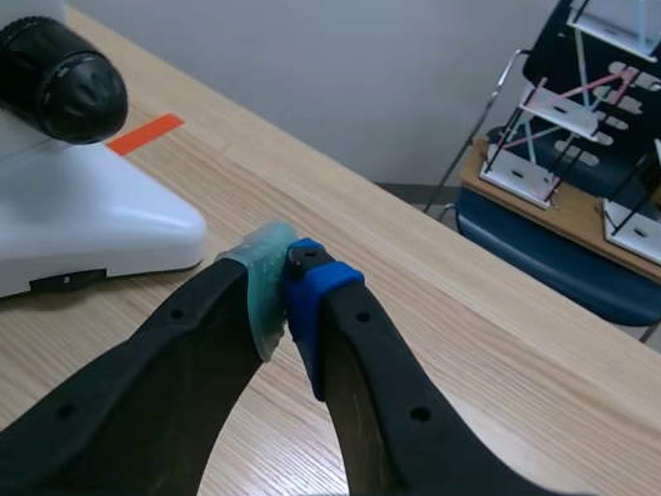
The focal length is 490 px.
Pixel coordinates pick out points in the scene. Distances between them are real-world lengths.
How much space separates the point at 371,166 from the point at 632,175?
64.5cm

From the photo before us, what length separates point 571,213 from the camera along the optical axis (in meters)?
1.008

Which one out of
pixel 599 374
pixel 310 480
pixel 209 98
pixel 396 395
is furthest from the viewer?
pixel 209 98

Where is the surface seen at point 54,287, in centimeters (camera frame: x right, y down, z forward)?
(-16.8, 2.4, 29.5)

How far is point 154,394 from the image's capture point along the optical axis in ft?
0.245

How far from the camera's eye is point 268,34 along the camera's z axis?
105.1 cm

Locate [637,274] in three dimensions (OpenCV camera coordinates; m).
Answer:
(0.613, 0.052, 0.964)

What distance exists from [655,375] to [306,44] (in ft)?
3.148

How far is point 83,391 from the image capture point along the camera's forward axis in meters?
0.068

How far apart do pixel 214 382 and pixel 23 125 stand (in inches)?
10.21

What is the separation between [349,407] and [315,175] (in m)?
0.384

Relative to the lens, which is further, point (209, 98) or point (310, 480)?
point (209, 98)

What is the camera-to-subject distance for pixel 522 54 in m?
1.157

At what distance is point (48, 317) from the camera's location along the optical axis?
300 mm

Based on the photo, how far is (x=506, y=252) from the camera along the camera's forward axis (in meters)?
0.932

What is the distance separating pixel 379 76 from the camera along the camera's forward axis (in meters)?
1.190

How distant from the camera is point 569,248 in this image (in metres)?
0.973

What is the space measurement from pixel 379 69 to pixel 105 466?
1212mm

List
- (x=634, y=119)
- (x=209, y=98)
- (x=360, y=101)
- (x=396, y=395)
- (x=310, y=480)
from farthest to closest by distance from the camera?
(x=360, y=101) → (x=634, y=119) → (x=209, y=98) → (x=310, y=480) → (x=396, y=395)

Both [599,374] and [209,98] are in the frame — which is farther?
[209,98]

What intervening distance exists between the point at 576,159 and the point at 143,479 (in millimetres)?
1159

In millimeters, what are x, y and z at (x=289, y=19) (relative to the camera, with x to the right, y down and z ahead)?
(-88, -487, 1037)

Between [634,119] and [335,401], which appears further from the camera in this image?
[634,119]
